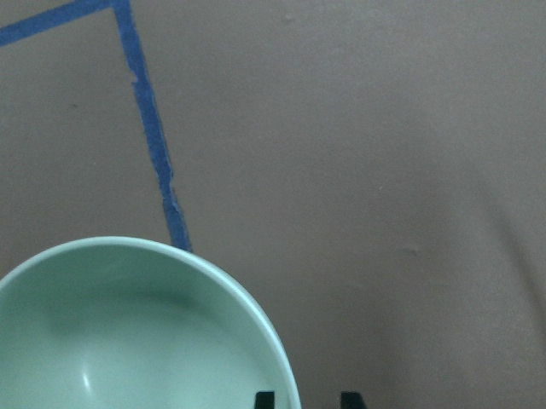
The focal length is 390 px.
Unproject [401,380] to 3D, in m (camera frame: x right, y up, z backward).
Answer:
(0.059, -0.082, -0.182)

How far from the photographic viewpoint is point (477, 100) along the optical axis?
0.181 m

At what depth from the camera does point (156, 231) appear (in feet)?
0.647

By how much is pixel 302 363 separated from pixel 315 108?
4.79 inches

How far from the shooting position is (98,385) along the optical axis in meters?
0.185

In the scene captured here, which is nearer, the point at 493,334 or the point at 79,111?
the point at 493,334

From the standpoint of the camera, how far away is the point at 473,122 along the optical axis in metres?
0.181

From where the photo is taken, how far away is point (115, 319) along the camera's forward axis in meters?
0.184

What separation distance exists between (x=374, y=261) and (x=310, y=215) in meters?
0.036

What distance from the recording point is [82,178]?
7.96 inches

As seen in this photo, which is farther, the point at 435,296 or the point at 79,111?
the point at 79,111

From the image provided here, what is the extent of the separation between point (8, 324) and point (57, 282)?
26 mm

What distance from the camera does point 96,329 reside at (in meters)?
0.184

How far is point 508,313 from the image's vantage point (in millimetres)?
177

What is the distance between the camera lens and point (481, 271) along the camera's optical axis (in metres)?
0.179

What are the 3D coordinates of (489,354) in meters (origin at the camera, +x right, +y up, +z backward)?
(0.097, -0.069, -0.178)

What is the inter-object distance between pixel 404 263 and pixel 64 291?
6.03 inches

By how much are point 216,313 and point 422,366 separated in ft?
0.321

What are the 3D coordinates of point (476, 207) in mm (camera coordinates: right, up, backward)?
(92, -2, -180)

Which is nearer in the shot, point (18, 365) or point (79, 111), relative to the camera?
point (18, 365)

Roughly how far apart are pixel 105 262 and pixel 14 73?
12.0 centimetres
